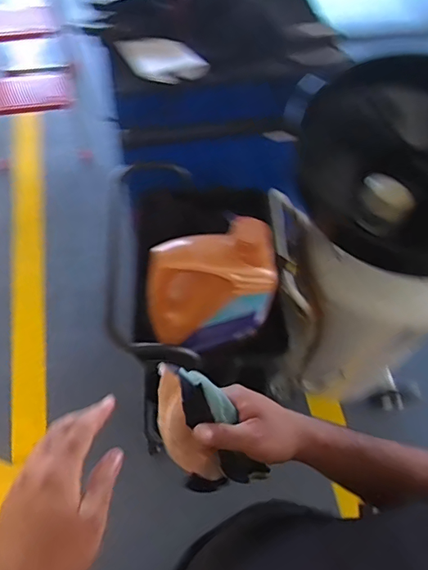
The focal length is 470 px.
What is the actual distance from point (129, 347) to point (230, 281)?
0.673 feet

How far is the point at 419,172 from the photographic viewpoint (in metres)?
0.90

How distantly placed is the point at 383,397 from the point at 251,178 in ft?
3.18

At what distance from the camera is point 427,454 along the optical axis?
49.3 cm

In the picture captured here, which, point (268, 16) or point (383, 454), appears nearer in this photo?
point (383, 454)

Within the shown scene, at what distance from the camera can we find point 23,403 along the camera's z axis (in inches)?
60.70

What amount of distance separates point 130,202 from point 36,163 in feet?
4.24

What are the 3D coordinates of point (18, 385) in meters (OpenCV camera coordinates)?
(-0.665, 0.341, 1.602)

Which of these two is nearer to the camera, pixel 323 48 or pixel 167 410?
pixel 167 410

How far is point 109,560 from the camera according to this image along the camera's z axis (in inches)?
56.24

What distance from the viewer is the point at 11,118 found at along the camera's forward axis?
2.05 meters

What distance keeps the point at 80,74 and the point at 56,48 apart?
0.32m

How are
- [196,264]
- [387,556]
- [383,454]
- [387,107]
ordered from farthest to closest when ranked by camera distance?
[387,107] → [196,264] → [383,454] → [387,556]

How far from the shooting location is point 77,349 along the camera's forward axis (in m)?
1.68

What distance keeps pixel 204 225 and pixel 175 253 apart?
314 mm

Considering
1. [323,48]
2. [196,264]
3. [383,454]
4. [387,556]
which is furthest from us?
[323,48]

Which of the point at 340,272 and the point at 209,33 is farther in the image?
the point at 340,272

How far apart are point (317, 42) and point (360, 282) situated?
0.51 metres

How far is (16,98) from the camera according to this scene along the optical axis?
2030mm

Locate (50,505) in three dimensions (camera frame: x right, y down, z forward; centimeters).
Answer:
(-12.4, 16.7, 35.7)

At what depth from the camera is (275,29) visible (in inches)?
40.33

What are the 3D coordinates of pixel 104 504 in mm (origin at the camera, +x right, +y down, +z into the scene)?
(-88, 177, 381)

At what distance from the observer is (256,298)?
2.656 ft
